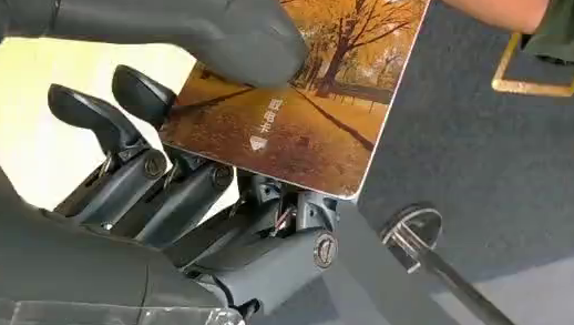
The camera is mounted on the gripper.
As seen in the photo, which lies farther from the camera: the spot at <365, 206> or the spot at <572, 112>? Answer in a sentence.
Answer: Looking at the spot at <365, 206> and the spot at <572, 112>, the one further back is the spot at <572, 112>.
How far does the camera sit from the spot at <26, 148>? Answer in a sentence.
Answer: The camera's distance to the spot at <26, 148> comes out to 0.37 m.
Need depth of the spot at <483, 165> from the camera. Answer in a sentence.
Answer: Measured from the camera, the spot at <483, 165> is 2.13 m away.
Under 7 m from the camera, the spot at <537, 318>?
Answer: Yes.
How far is the spot at <448, 206> from where the picture was taken? Answer in a sentence.
Answer: The estimated depth of the spot at <448, 206> from the camera is 2.15 m.
What distance separates the spot at <504, 191> from the camera? Answer in a sentence.
Answer: In camera coordinates, the spot at <504, 191> has a depth of 2.34 m.
